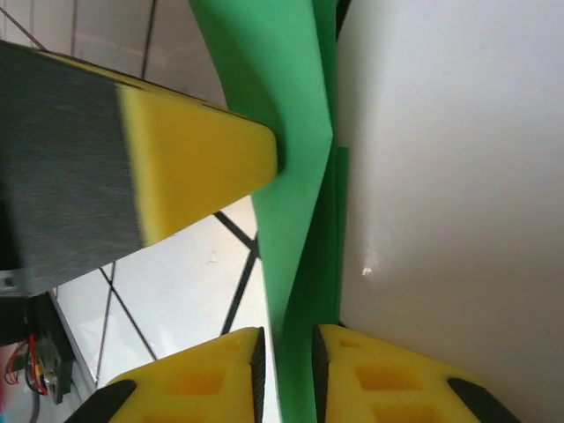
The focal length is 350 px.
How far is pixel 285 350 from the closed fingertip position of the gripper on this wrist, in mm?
14

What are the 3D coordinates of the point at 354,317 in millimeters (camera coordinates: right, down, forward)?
(20, 28, 95)

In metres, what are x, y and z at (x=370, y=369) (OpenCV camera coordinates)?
(0.019, 0.032, 0.073)

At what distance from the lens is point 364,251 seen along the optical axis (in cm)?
9.0

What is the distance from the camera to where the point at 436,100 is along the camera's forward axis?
0.243 feet

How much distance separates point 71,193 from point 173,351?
11.9 cm

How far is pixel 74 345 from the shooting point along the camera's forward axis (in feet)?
0.94

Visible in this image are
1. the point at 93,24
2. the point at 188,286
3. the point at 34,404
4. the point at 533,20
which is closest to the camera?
the point at 533,20

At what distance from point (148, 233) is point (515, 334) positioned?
7.9cm

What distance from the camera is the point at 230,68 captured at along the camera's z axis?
0.12 meters

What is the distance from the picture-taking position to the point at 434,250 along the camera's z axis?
7.8 centimetres

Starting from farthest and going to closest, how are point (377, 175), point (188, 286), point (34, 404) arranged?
point (34, 404), point (188, 286), point (377, 175)

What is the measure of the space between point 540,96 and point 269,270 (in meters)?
0.08

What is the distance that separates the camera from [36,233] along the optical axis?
0.07m

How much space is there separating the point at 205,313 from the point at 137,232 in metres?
0.08

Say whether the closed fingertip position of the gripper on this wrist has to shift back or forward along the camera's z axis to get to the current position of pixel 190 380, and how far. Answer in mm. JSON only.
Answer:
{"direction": "back", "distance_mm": 21}

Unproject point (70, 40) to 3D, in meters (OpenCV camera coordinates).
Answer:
(-0.138, -0.113, 0.224)

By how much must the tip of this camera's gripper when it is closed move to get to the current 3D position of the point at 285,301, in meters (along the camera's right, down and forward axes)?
(-0.001, -0.009, 0.011)

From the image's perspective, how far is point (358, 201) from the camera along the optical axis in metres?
0.09

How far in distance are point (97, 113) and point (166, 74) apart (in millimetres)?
90

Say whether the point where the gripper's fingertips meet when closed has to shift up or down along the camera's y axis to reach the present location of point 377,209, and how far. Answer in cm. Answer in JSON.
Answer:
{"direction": "up", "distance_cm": 3.6}

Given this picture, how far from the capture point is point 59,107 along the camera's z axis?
6.7cm

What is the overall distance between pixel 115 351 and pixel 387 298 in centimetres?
20.2

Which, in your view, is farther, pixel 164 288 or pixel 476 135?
pixel 164 288

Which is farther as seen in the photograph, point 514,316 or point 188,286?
point 188,286

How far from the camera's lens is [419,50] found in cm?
7.5
